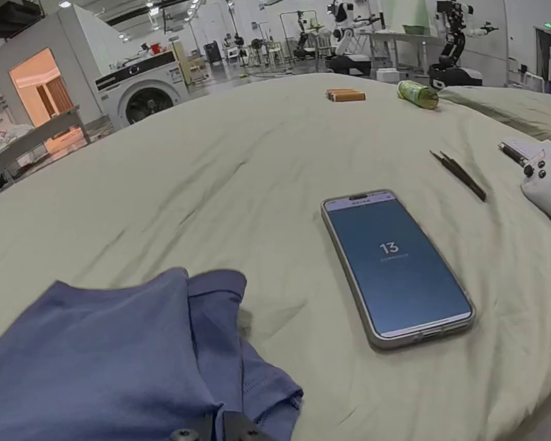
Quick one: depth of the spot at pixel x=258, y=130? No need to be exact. The depth is 53 cm.
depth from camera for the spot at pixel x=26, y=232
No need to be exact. I'd estimate 41 cm.
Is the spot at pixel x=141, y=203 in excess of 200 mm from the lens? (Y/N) Y
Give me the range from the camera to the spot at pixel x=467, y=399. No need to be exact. The camera is 12 cm from the spot at pixel x=467, y=399.
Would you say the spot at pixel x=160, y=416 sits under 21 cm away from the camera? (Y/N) Y
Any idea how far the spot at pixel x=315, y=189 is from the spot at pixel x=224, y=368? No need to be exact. They're about 21 cm apart.
